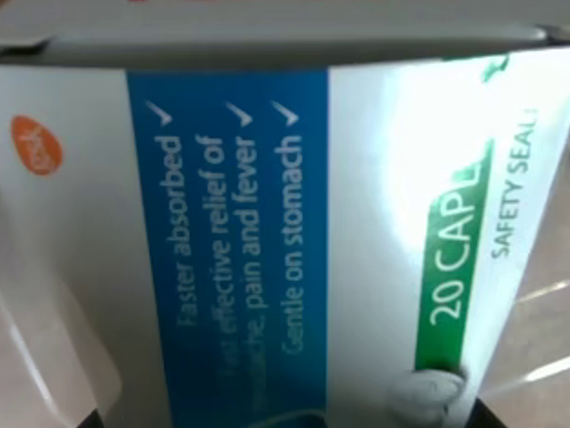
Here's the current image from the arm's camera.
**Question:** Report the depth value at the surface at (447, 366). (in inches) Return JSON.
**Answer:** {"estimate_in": 2.5}

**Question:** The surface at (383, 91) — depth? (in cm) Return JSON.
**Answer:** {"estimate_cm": 4.7}

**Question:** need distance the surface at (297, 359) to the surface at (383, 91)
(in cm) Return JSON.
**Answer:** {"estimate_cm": 2.9}

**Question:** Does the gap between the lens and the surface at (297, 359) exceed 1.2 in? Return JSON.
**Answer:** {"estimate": true}

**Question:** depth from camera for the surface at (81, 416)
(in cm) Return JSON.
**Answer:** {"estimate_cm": 26.9}

